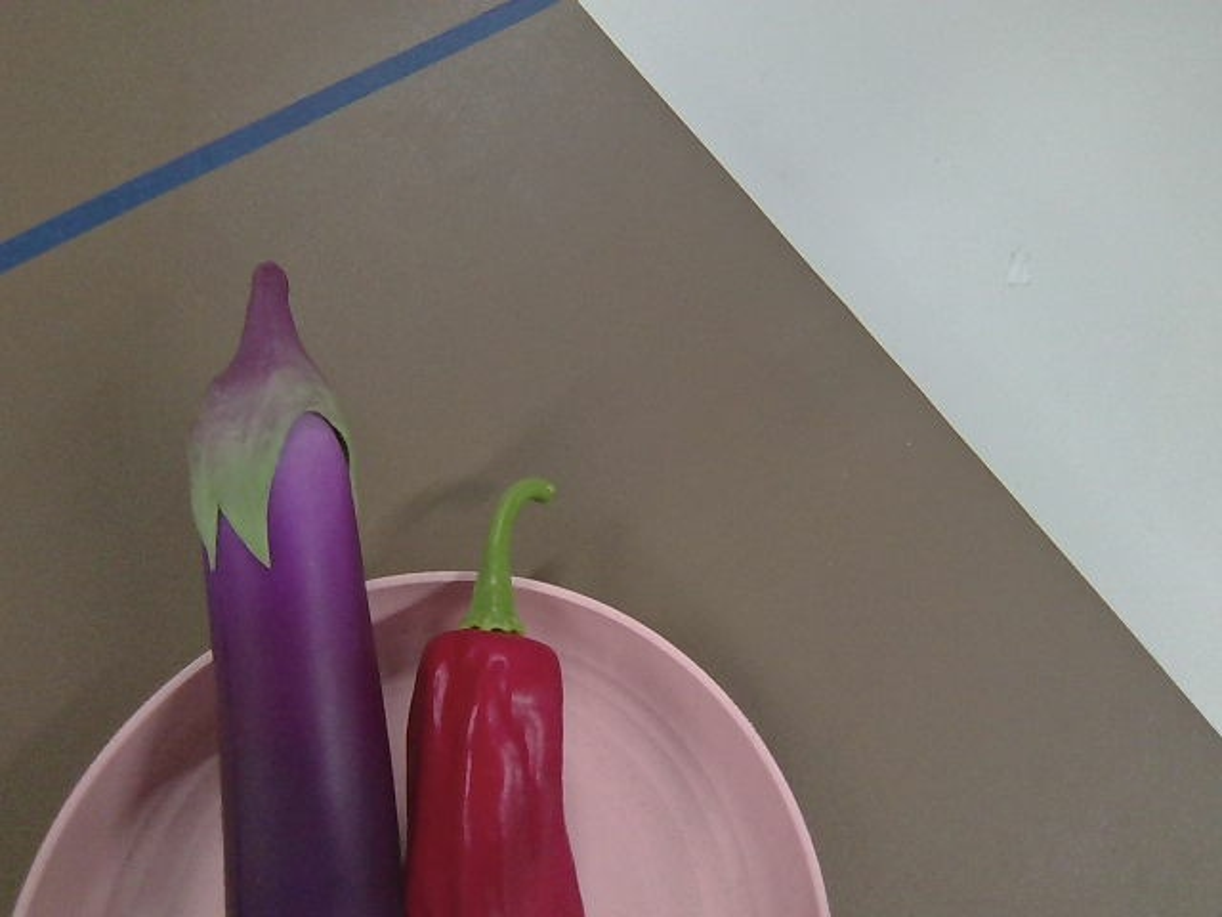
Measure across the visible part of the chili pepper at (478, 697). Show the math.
Physical size ≈ 3.7 cm
Opposite edges: (413, 697), (562, 697)
Size in the image = 562 - 413 = 149 px
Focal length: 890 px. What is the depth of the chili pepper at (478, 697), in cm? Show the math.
Distance from the camera = focal length · physical size / size in the image = 890 · 3.7 / 149 = 22.1 cm
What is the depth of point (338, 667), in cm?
20.2
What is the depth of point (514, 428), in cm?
28.7
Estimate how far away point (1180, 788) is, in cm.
28.0
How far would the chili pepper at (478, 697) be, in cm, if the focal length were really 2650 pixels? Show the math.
Distance from the camera = focal length · physical size / size in the image = 2650 · 3.7 / 149 = 65.8 cm
